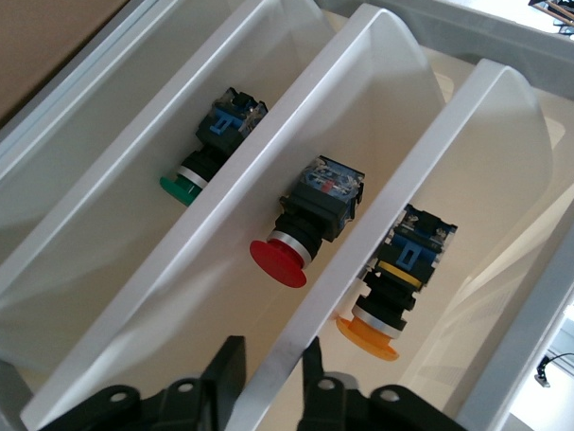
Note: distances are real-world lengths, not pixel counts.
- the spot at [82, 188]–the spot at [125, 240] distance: 0.048 m
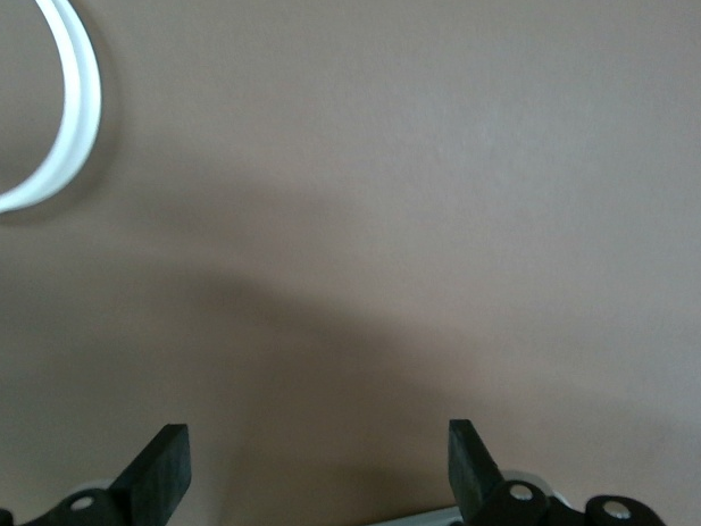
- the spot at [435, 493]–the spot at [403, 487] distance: 0.027 m
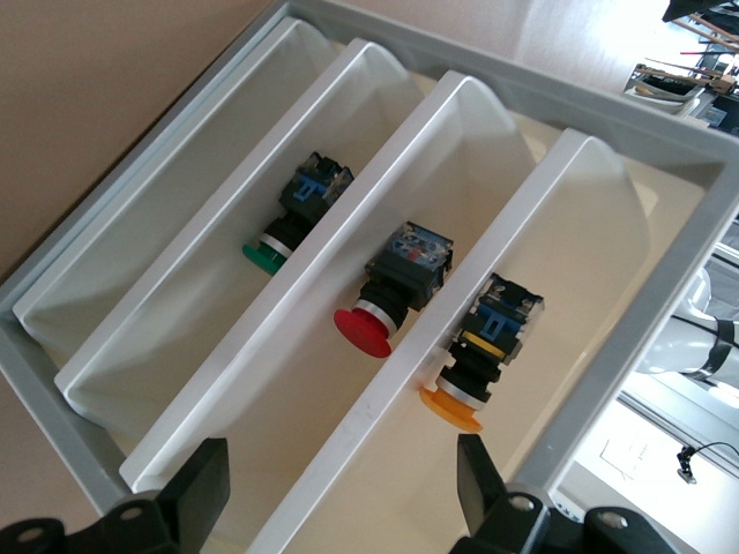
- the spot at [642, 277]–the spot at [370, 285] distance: 0.137 m
